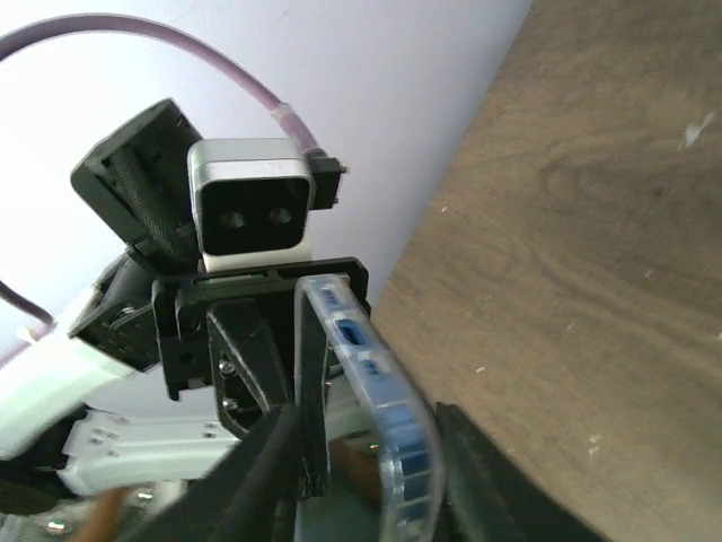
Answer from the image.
> In the gripper frame, what is the left/right and up/down move toward the phone? Measure in inches.
left 0.2 / up 0.5
> Quick check: fingertips to the phone, along the approach axis, how far? Measure in inches.
0.4
